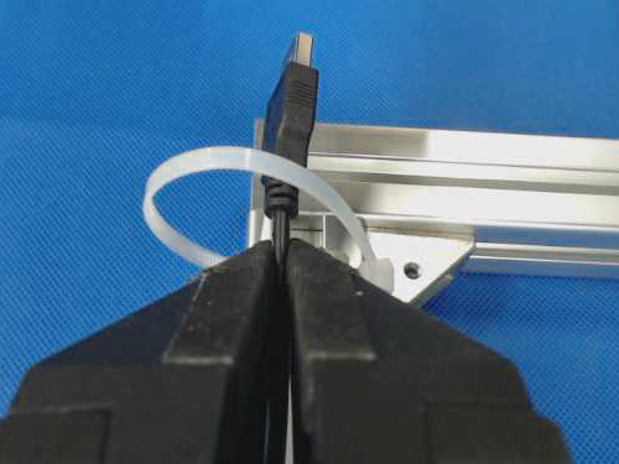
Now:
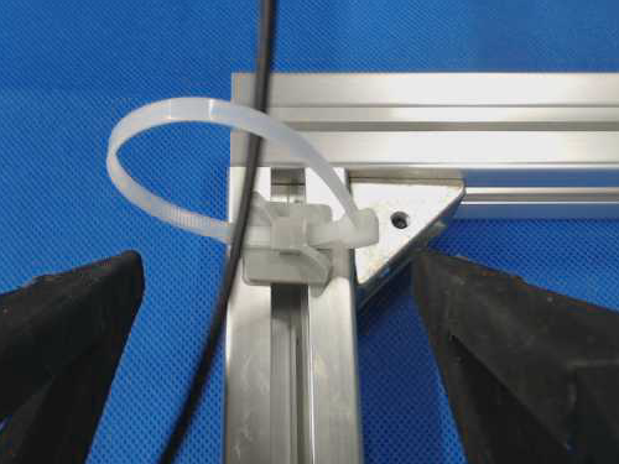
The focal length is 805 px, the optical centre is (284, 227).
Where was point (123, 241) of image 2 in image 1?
[138, 276]
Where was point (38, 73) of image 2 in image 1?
[63, 108]
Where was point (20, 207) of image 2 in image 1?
[39, 237]
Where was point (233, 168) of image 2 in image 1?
[252, 211]
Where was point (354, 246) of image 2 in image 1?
hidden
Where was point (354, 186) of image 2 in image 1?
[370, 235]
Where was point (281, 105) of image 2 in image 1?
hidden
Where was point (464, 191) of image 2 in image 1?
[475, 245]
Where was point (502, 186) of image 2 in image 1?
[509, 242]
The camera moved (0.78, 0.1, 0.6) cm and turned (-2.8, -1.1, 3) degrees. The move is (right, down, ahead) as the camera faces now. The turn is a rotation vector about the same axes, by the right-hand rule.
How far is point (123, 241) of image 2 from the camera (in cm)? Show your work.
Match in image 1: (138, 276)
Lens distortion: small
With the camera's turn undone = (138, 276) rotated by (2.8, 1.1, -3) degrees = (156, 244)
Shift in x = 156 − 123 = 33 px
Pixels from centre = 156 − 284 = -128 px
Depth = (focal length × move right − pixels from centre × move ahead) ÷ shift = (805 × 0.78 − (-128) × 0.6) ÷ 33 = (627.9 − (-76.8)) ÷ 33 = 704.7 ÷ 33 = 21.4 cm
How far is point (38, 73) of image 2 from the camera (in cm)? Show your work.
Match in image 1: (63, 108)
Lens distortion: small
With the camera's turn undone = (63, 108) rotated by (2.8, 1.1, -3) degrees = (71, 80)
Shift in x = 71 − 38 = 33 px
Pixels from centre = 71 − 284 = -213 px
Depth = (focal length × move right − pixels from centre × move ahead) ÷ shift = (805 × 0.78 − (-213) × 0.6) ÷ 33 = (627.9 − (-127.8)) ÷ 33 = 755.7 ÷ 33 = 22.9 cm
